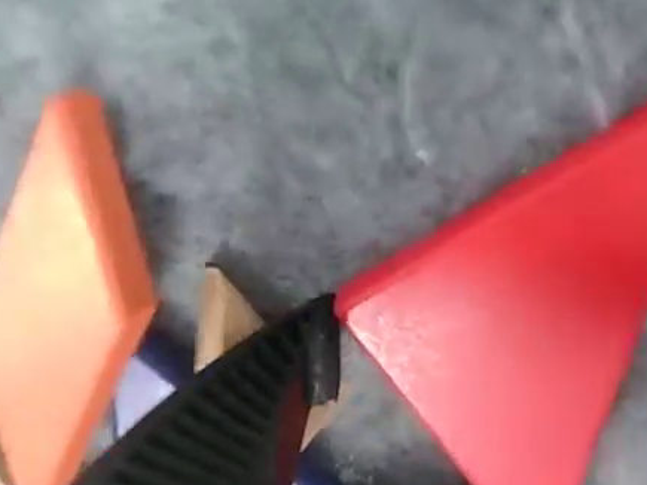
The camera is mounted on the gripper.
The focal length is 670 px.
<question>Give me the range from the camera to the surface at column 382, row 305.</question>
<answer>~4.4 inches</answer>
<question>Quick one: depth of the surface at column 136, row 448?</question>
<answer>~3.5 inches</answer>
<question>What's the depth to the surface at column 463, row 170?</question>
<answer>~4.1 inches</answer>
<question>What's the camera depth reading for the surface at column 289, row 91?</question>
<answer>~4.0 inches</answer>
